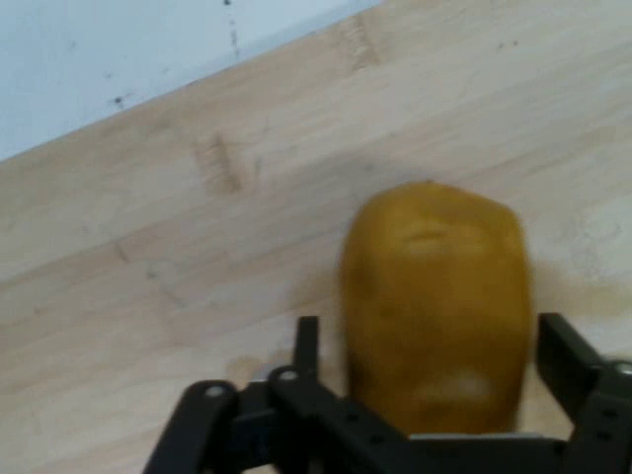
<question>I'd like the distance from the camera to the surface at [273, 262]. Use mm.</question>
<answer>214 millimetres from the camera.</answer>
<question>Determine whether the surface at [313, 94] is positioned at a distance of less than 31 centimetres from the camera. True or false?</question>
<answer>true</answer>
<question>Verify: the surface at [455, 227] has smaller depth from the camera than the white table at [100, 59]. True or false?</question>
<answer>true</answer>
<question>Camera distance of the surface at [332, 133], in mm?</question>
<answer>It's about 211 millimetres away.</answer>
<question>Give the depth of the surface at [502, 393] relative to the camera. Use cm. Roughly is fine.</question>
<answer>Looks like 15 centimetres.</answer>
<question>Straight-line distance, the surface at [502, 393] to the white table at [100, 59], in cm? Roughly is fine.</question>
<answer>Roughly 19 centimetres.</answer>
